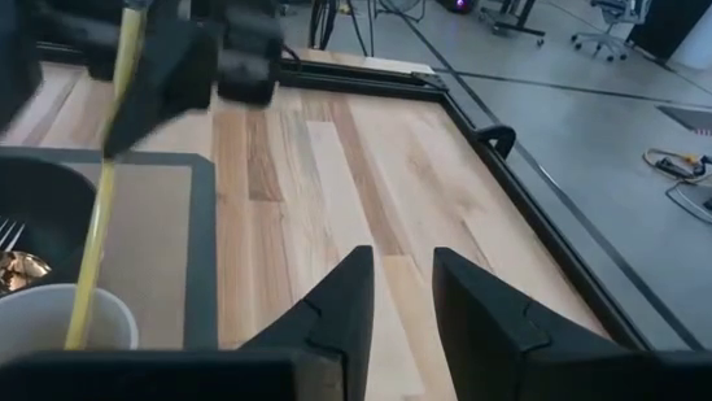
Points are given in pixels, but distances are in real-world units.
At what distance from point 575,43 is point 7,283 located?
614.4cm

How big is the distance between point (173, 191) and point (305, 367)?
0.459 meters

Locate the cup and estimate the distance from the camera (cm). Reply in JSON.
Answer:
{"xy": [26, 332], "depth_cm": 22.5}

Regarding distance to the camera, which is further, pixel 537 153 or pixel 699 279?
pixel 537 153

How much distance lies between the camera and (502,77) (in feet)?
12.701

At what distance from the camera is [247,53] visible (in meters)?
0.228

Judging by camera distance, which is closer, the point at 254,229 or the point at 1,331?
the point at 1,331

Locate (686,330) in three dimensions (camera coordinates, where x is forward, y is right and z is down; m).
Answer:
(1.919, 1.543, 0.605)

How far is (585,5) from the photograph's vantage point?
558.4cm

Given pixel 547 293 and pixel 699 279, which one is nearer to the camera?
pixel 547 293

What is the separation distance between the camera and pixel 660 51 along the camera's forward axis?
5.109 metres

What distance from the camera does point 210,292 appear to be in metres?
0.370

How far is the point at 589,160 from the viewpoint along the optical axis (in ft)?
9.767

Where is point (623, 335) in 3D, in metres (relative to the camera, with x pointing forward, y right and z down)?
(0.419, 0.271, 0.137)

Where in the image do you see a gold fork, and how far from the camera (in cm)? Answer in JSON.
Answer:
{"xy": [0, 235], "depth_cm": 33.7}

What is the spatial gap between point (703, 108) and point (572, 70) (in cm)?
153.6

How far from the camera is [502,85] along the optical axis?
12.225 feet

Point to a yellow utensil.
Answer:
[100, 216]

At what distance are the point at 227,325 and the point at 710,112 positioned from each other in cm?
583.4

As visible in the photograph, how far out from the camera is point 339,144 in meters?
0.601
